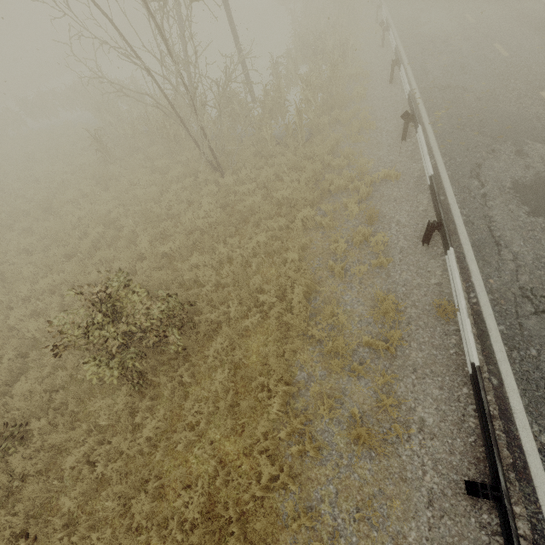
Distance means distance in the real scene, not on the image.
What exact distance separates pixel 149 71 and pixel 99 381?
916cm

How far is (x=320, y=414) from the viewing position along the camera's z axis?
5094 millimetres

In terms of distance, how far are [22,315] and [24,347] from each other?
117cm

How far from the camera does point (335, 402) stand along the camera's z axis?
523 centimetres

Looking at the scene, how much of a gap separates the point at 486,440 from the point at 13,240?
15.9 meters

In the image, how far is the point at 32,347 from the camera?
7871 mm

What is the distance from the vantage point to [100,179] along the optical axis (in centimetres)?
1312

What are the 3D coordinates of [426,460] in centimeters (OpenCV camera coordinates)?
(250, 306, 444)

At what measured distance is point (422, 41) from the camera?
47.0 feet

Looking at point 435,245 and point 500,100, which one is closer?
point 435,245

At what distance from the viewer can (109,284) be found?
17.8 feet

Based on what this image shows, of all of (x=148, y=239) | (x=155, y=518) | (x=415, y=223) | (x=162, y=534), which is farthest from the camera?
(x=148, y=239)

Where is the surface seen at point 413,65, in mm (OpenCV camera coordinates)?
(6671, -9775, 12898)

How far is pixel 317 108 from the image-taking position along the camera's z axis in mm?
12133

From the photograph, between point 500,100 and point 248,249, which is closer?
point 248,249

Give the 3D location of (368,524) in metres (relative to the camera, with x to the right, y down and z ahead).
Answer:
(1.46, 3.82, 4.14)

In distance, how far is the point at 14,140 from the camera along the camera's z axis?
18.5 m

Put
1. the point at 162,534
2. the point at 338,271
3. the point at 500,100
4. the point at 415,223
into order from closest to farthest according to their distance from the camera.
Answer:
1. the point at 162,534
2. the point at 338,271
3. the point at 415,223
4. the point at 500,100

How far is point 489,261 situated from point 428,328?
216 centimetres

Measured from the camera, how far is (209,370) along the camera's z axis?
628 cm

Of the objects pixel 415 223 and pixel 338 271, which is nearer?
pixel 338 271
